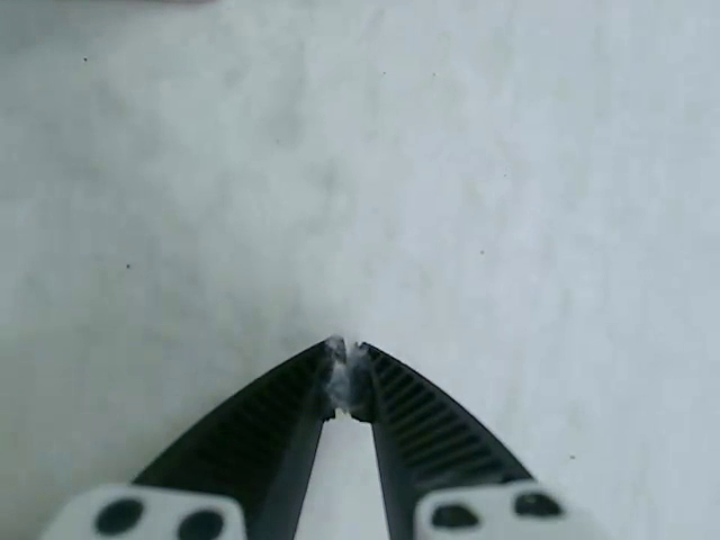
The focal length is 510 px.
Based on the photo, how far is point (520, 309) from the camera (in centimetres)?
16.2

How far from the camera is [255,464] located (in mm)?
90

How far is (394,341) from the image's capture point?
0.156 metres

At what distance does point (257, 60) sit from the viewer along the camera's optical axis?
163 mm

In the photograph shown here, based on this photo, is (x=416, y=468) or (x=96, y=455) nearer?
(x=416, y=468)

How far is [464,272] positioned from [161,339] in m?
0.094

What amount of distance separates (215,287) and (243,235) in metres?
0.018

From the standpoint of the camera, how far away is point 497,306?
0.529 ft

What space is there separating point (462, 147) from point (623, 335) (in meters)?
0.081

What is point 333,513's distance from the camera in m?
0.143

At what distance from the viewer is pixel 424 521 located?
0.075 meters

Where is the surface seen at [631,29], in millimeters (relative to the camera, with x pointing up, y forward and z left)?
(86, 182, -93)

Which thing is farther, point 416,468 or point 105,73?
point 105,73

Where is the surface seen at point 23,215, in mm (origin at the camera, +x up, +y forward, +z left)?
(16, 145, 100)

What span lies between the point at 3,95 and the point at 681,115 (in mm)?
221

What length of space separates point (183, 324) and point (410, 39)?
0.117 meters

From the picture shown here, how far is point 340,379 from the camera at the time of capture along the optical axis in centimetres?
12.6

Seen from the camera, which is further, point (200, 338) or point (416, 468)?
point (200, 338)

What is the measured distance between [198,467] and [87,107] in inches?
4.65

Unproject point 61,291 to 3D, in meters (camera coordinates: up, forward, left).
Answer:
(-0.006, 0.147, 0.090)

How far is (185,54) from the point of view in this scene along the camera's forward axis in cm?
15.8
